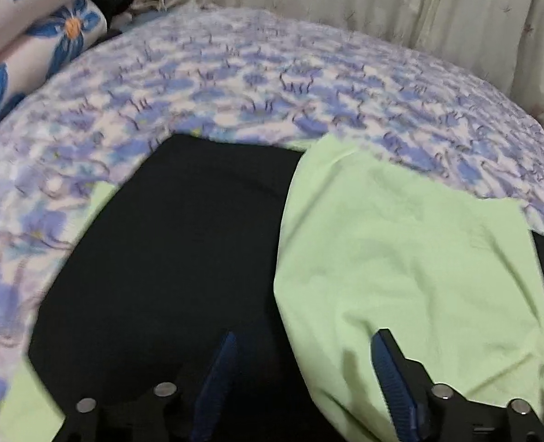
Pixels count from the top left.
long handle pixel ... long handle not visible
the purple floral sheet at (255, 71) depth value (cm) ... 42.8
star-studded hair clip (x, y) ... star-studded hair clip not visible
